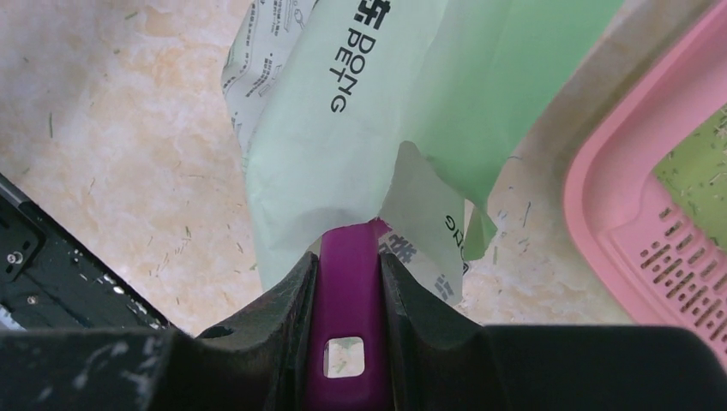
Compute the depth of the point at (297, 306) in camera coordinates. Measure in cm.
9.3cm.
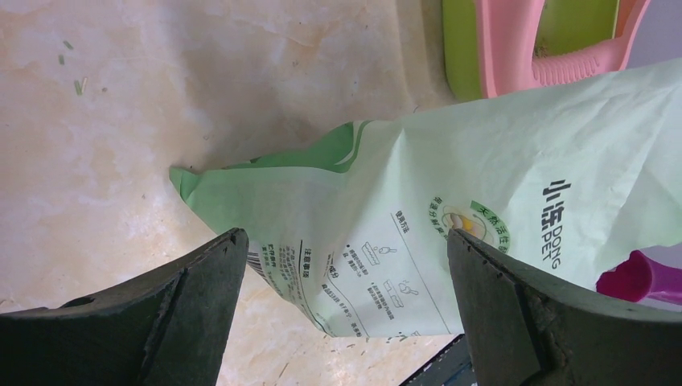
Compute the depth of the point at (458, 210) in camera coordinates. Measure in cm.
17.2cm.
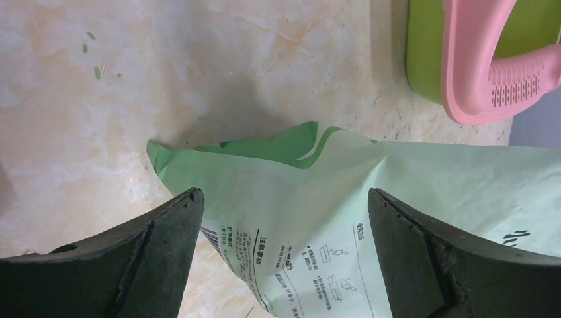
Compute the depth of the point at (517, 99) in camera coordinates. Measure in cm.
37.2cm.
